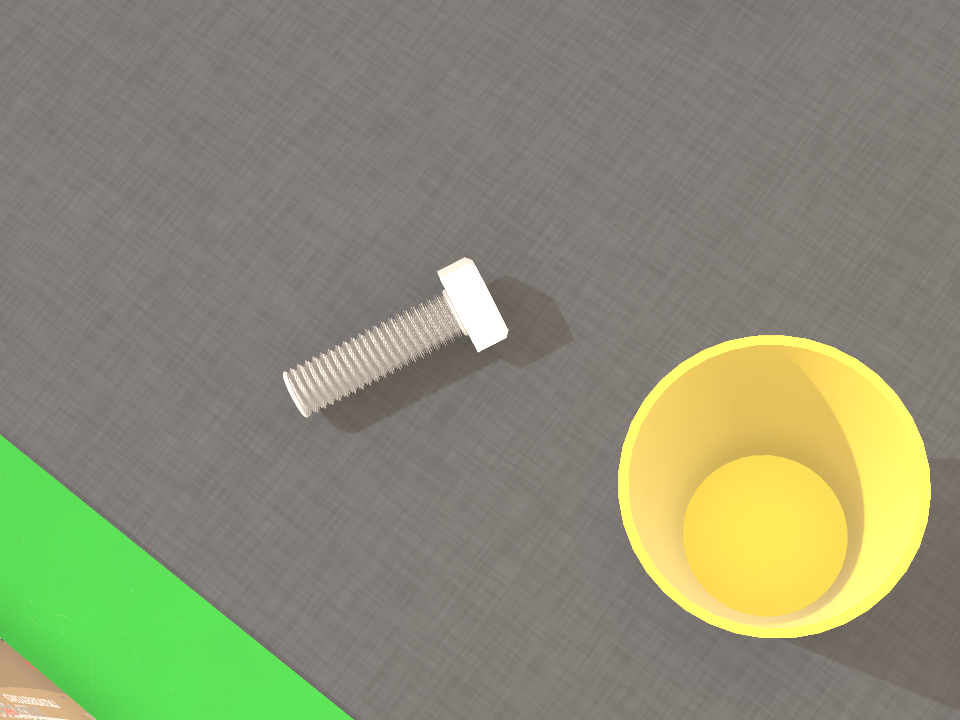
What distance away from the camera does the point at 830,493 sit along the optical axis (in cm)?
57.3

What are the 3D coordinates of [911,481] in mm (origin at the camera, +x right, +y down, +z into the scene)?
(130, 36, 480)

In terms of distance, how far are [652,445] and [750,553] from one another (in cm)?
8.8

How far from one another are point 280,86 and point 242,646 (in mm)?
684

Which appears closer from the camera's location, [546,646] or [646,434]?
[646,434]

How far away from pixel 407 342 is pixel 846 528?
0.567ft

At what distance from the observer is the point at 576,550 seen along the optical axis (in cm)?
58.6

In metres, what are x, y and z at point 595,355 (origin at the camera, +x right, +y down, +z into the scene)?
(0.044, -0.002, 0.604)

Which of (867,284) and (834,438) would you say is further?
(867,284)

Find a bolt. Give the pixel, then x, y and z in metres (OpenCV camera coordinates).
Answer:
(401, 340), at (-0.029, -0.007, 0.592)

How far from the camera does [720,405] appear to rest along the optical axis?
52.8 centimetres

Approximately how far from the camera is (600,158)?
624 mm

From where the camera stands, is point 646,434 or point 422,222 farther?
point 422,222

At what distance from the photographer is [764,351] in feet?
1.615

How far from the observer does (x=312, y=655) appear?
0.590 metres

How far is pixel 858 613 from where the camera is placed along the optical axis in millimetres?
463

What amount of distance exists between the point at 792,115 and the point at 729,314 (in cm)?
8.4

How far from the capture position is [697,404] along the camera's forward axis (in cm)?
51.8
